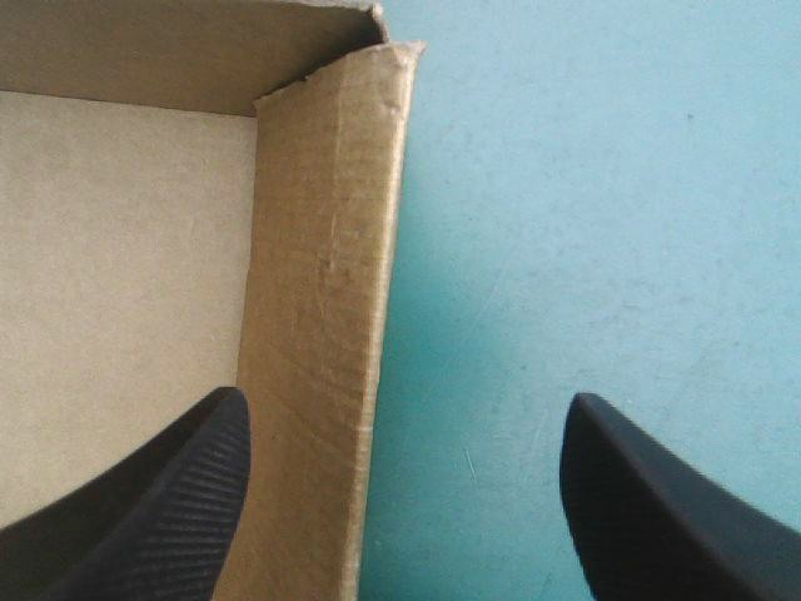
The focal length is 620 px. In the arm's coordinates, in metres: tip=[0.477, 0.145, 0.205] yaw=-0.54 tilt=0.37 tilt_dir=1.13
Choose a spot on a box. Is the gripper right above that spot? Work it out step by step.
Box: at (202, 150)
Spot straight below the gripper: (412, 357)
Gap right in the image ≈ -0.080 m
Gap up in the image ≈ 0.075 m
Image right, in the arm's axes = (cos(yaw), sin(yaw)) = (cos(-0.54), sin(-0.54)) = (0.858, -0.514)
Image up, in the arm's axes = (-sin(yaw), cos(yaw)) = (0.514, 0.858)
Move = gap right * image right + gap up * image up = -0.080 * (0.858, -0.514) + 0.075 * (0.514, 0.858) = (-0.030, 0.105) m
Target = tip + move = (0.477, 0.145) + (-0.030, 0.105) = (0.447, 0.250) m
Distance to move = sqrt((-0.030)^2 + 0.105^2) = 0.109 m
Lined up (within 0.02 m)? 0.109 >= 0.02, so no
